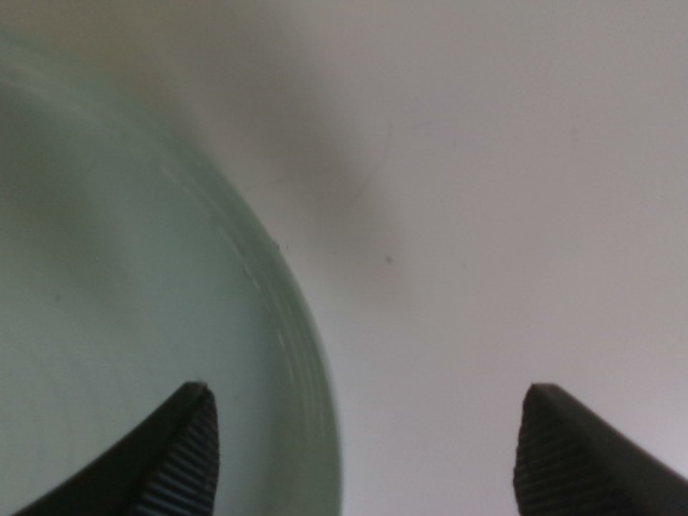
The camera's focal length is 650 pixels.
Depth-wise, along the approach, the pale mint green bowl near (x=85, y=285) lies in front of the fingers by 0.03 meters.
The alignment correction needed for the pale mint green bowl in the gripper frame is 0.06 meters to the left and 0.02 meters up.
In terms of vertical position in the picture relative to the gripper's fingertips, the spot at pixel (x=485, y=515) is further down.
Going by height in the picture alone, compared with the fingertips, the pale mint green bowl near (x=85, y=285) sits higher.
